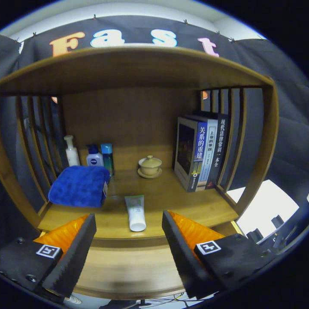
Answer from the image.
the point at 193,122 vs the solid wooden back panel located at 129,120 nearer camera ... point at 193,122
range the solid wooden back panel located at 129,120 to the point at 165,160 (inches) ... 10
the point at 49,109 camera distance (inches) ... 13
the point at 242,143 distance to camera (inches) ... 13
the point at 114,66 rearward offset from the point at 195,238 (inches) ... 5
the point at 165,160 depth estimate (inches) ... 24
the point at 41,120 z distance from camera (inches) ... 12
